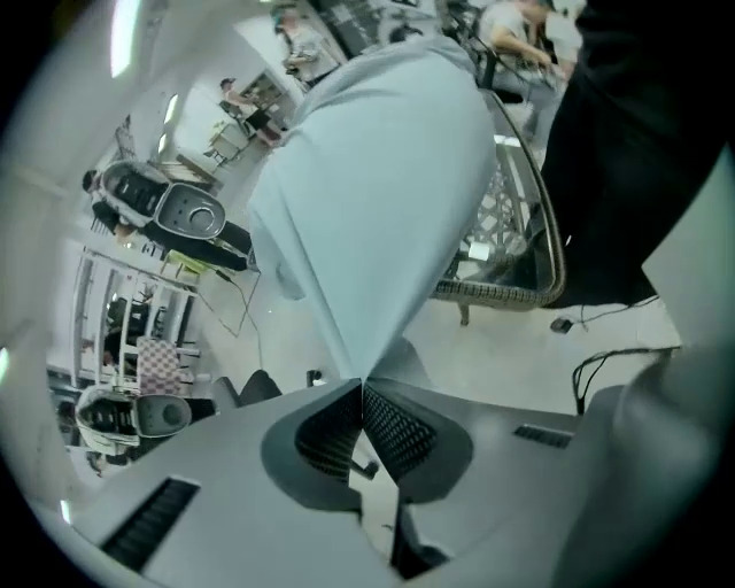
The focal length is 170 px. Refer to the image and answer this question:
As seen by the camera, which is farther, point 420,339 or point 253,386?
point 420,339

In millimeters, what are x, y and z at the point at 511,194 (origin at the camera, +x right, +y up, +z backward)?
(218, 147, -187)

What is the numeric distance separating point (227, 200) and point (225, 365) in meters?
3.050

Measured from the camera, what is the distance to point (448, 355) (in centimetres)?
72.9

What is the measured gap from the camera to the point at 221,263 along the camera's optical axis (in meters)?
1.235

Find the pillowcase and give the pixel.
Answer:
[379, 195]

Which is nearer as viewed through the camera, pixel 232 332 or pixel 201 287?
pixel 232 332

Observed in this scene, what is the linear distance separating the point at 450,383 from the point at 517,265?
0.721 m

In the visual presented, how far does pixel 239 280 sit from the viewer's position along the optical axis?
160.1cm

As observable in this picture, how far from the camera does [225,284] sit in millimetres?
1727

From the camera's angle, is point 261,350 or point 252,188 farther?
point 252,188

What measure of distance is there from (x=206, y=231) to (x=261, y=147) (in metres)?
3.466

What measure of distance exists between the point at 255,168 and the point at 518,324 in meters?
4.245

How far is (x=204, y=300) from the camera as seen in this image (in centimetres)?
191.2

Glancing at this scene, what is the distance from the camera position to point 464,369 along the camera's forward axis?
2.253ft

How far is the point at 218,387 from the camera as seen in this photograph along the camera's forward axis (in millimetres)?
319

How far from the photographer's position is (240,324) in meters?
1.408

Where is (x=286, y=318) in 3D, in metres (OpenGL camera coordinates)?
(-0.558, -0.177, -1.194)
